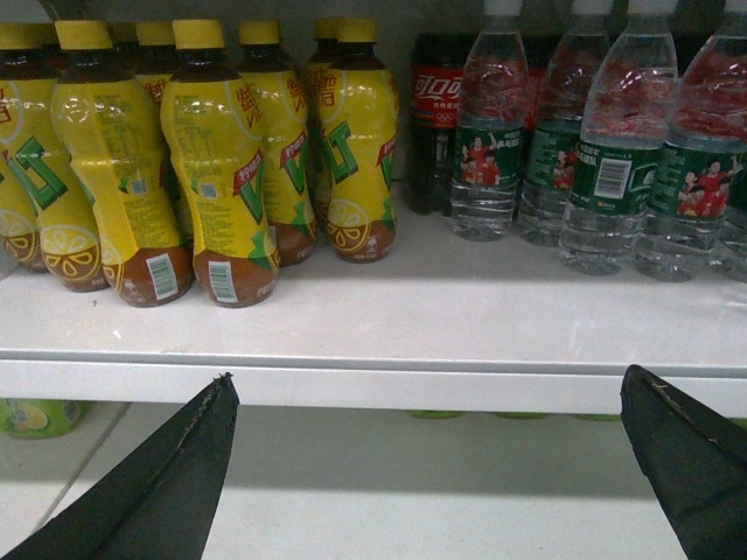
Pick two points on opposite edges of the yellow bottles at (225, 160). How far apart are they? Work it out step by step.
Physical span ~ 6.2 cm
Edges: (176, 171), (262, 152)
Span in the image = sqrt((262 - 176)**2 + (171 - 152)**2) = 88 px
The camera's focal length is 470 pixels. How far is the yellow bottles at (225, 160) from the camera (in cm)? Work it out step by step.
Distance from the camera = focal length * physical span / span in the image = 470 * 6.2 / 88 = 33.1 cm
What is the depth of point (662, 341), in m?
0.351
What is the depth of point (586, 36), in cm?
39.6
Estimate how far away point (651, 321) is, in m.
0.371
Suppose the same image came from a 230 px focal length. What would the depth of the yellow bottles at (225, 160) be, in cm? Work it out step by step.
Distance from the camera = focal length * physical span / span in the image = 230 * 6.2 / 88 = 16.2 cm
